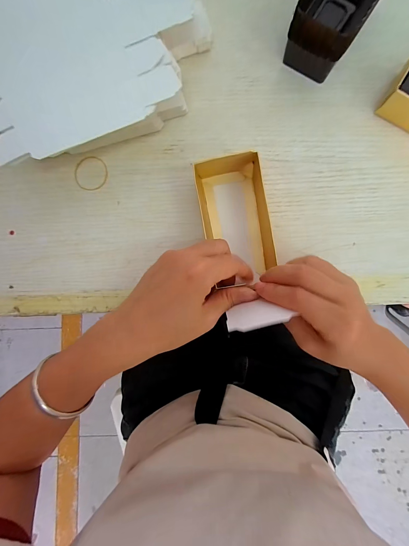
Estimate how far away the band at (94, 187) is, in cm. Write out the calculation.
Endpoints: (91, 155), (91, 191)
Real size ≈ 3.7 cm
Size in the image = 191 - 155 = 36 px
Focal length ≈ 250 px
Depth = focal length · real size / size in the image = 250 · 3.7 / 36 = 25.7 cm
